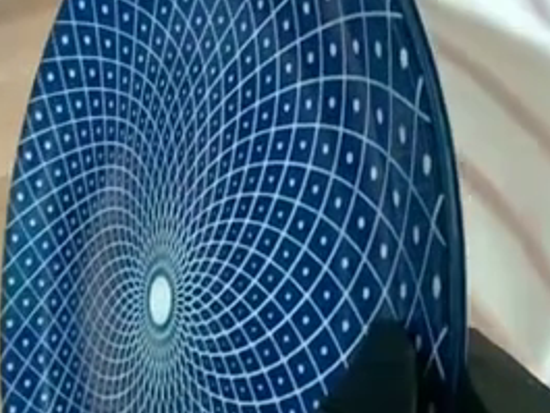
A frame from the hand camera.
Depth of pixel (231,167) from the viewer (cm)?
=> About 15.5 cm.
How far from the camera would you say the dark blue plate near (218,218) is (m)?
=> Roughly 0.157 m.
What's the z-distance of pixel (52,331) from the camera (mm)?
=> I'd say 203 mm.
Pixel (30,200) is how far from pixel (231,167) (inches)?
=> 3.4 in
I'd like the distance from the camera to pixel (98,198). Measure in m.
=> Pixel (98,198) sits about 0.196 m away.
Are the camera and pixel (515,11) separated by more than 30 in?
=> no
